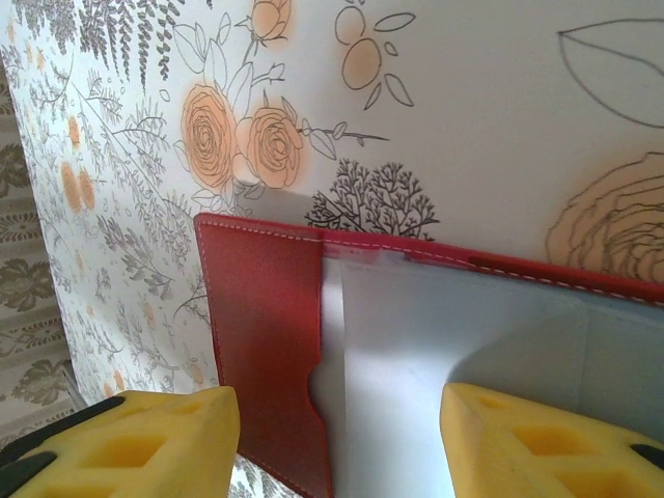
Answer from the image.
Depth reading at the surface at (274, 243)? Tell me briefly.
12.6 cm.
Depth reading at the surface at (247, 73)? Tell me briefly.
13.2 cm.
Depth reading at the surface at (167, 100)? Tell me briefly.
17.3 cm.
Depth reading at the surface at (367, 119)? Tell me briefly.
10.3 cm.
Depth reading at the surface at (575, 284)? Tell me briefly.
7.6 cm.
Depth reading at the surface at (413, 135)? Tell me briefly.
9.5 cm.
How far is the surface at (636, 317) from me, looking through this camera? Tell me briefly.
About 7.1 cm from the camera.
